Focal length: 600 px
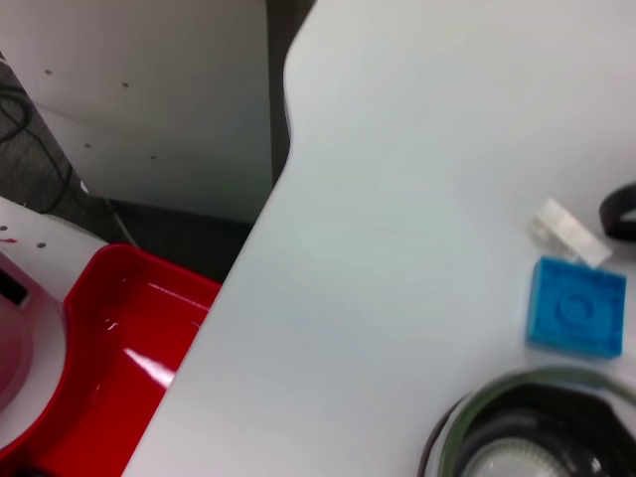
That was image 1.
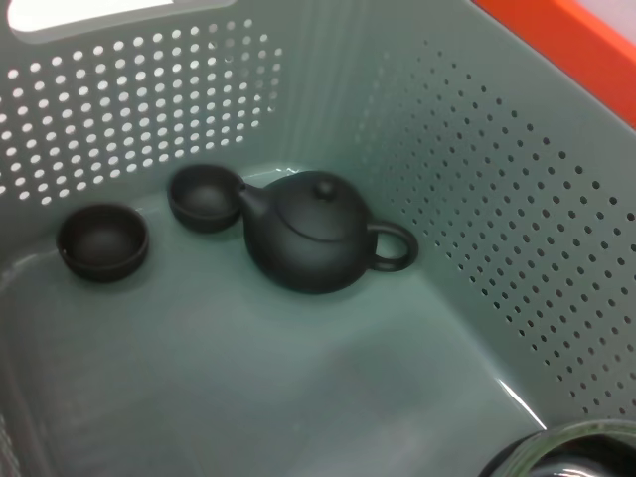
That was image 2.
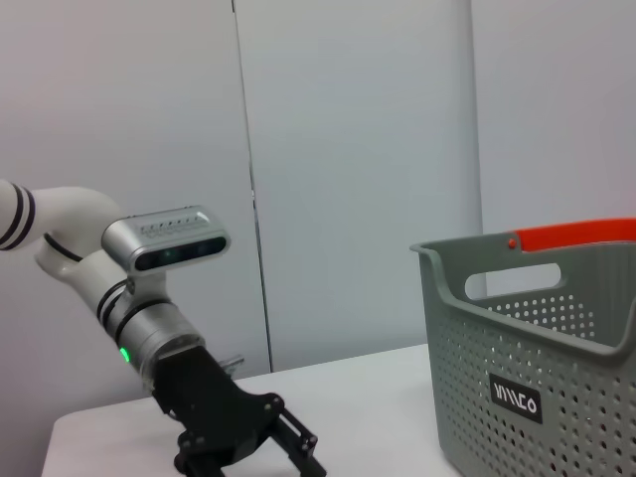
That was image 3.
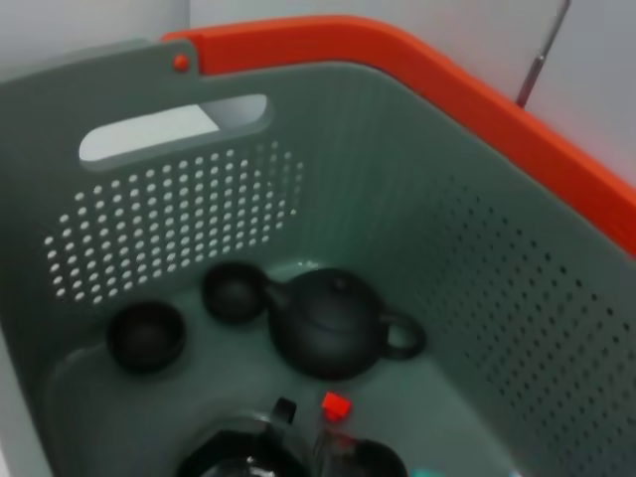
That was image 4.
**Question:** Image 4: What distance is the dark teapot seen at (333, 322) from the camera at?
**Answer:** 38.9cm

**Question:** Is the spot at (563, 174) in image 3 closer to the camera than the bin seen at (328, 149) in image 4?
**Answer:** No

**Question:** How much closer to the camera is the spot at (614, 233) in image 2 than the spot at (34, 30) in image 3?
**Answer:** 49.9cm

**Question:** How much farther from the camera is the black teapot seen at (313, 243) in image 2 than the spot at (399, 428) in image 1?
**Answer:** 13.1cm

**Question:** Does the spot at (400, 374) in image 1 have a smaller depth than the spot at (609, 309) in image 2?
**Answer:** Yes

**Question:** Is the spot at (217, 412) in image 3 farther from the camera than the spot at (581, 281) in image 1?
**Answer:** Yes

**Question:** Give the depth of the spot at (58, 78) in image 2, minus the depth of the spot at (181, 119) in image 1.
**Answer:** -51.6cm

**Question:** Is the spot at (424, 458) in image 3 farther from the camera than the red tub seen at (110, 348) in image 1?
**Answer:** No

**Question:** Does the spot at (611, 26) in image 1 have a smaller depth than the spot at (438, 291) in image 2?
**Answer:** Yes

